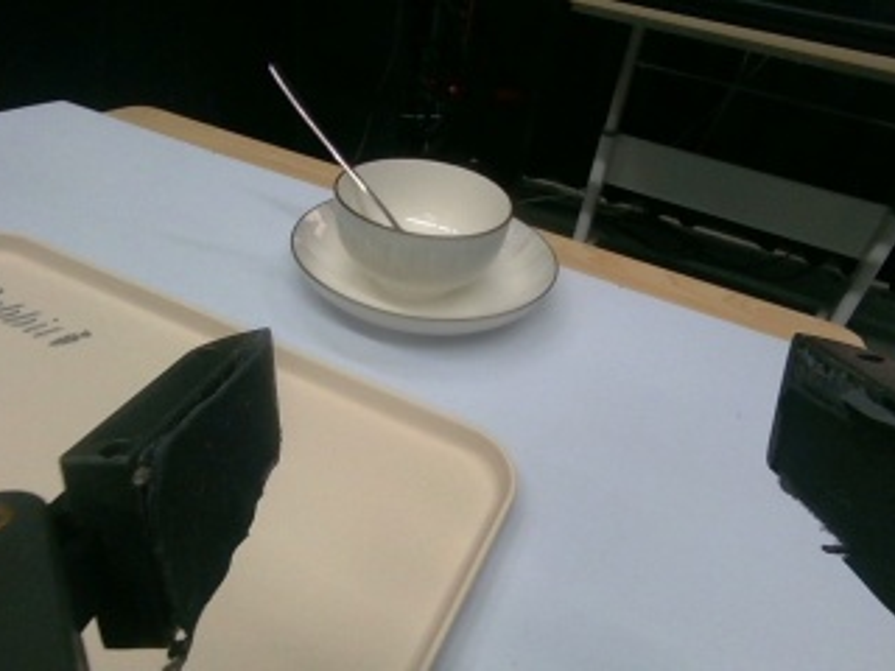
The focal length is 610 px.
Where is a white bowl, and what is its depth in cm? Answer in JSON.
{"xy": [448, 205], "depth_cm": 42.5}
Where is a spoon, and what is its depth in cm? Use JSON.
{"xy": [370, 197], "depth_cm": 40.6}
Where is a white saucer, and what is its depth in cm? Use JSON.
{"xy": [457, 314], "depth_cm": 38.6}
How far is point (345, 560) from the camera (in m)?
0.25
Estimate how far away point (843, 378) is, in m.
0.08
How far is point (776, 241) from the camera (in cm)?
202.4
